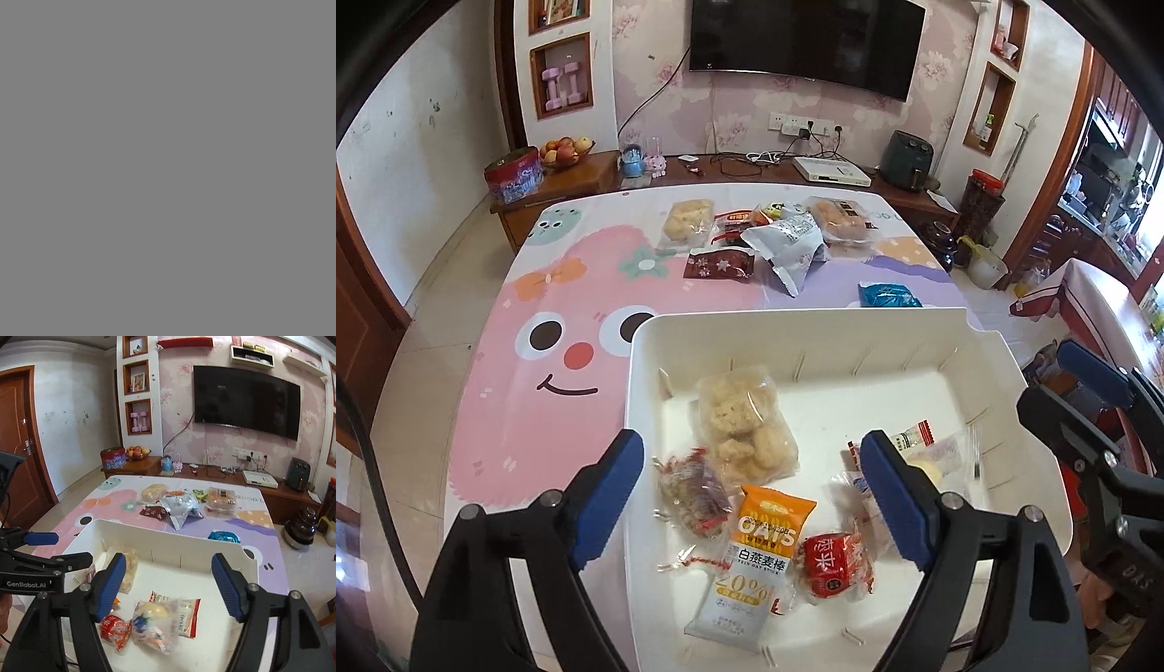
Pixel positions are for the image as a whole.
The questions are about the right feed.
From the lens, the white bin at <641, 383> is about 20.1 centimetres away.
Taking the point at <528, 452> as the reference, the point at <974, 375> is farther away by 4.0 centimetres.
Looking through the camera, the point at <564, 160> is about 96.1 centimetres away.
